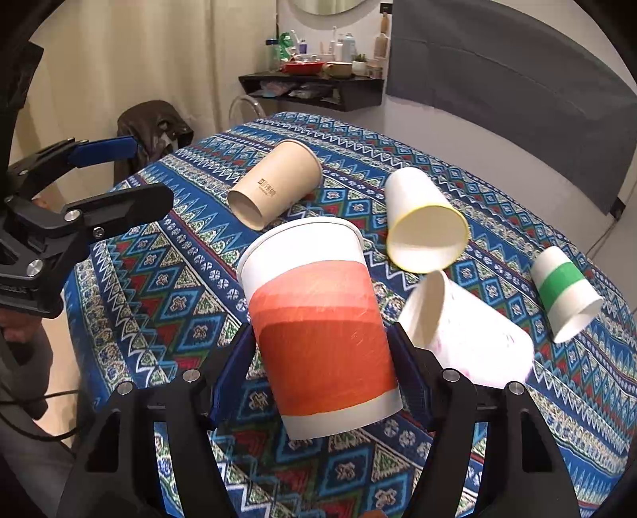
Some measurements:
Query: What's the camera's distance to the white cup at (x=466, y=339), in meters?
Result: ~0.097 meters
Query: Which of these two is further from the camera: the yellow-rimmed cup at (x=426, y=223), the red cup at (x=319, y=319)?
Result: The yellow-rimmed cup
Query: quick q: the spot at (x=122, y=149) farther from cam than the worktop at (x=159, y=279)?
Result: No
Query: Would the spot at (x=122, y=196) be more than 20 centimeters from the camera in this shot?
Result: No
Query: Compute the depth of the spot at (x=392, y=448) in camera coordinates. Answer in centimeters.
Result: ~12.0 centimeters
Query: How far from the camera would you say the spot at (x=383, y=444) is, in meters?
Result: ~0.122 meters
